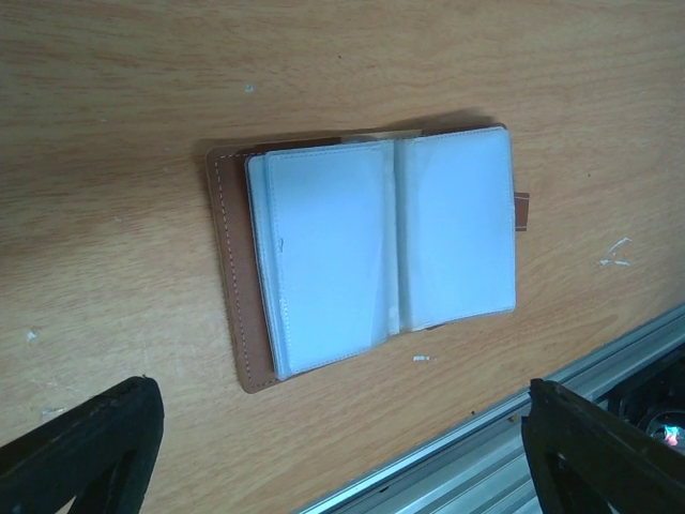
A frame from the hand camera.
The point at (638, 162) has a depth from the camera of 31.0 cm.
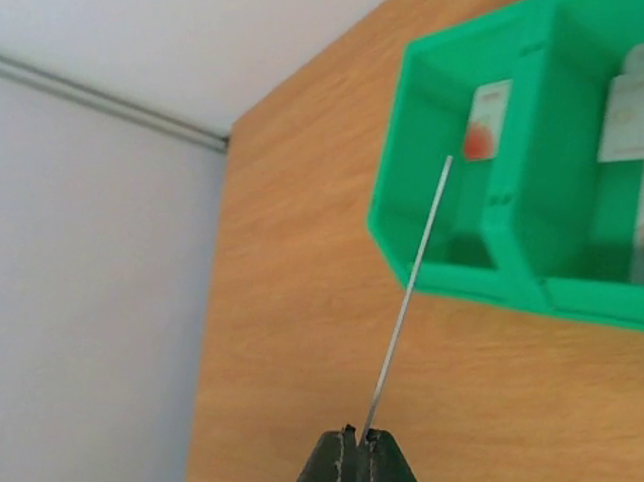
The point at (545, 20) has a depth from the camera of 30.3 cm.
